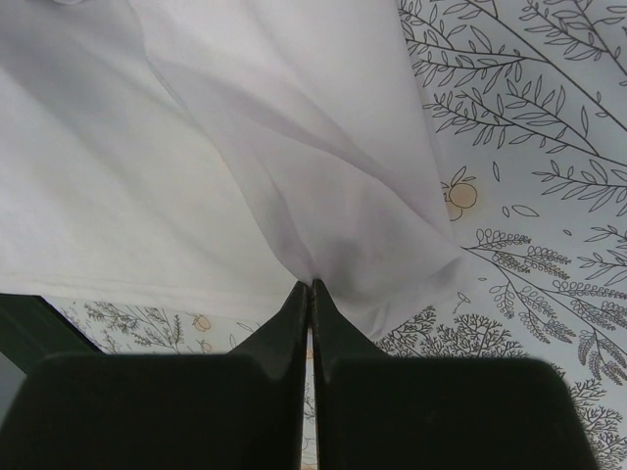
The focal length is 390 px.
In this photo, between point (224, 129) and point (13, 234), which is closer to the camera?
point (224, 129)

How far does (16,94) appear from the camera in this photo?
8.00 inches

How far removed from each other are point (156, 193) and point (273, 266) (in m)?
0.073

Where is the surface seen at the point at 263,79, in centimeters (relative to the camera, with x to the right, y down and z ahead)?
(-2.0, -6.3, 15.1)

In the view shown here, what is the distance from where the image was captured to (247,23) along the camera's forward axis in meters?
0.143

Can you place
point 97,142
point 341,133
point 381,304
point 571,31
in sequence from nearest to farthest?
point 571,31 → point 341,133 → point 381,304 → point 97,142

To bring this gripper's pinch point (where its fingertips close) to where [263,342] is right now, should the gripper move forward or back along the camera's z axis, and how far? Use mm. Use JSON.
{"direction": "back", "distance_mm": 62}

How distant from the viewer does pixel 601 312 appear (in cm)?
14.4

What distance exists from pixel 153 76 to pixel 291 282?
0.113 metres

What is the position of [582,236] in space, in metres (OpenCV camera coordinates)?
(0.095, -0.001, 0.134)

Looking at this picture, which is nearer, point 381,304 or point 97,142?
point 381,304

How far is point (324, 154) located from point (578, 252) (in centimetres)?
10.1

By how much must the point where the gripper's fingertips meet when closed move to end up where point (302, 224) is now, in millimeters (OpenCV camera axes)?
(-4, -25, 17)

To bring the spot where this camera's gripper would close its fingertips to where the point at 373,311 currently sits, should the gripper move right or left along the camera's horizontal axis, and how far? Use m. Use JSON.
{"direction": "right", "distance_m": 0.029}

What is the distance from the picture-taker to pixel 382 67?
0.132 m

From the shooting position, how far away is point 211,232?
0.648 feet

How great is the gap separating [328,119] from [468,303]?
9.5cm

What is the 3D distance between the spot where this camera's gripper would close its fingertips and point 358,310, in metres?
0.040

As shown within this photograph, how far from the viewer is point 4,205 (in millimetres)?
254

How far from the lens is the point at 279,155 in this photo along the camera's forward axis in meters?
0.162

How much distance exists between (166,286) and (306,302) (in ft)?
0.463

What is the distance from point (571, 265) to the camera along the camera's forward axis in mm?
140

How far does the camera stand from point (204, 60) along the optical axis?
15.4 cm

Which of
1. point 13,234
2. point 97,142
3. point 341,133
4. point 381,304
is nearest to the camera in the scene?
point 341,133

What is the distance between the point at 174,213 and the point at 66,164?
0.242 ft

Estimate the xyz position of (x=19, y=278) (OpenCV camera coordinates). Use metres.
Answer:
(-0.224, 0.030, 0.290)

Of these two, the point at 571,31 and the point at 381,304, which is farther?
the point at 381,304
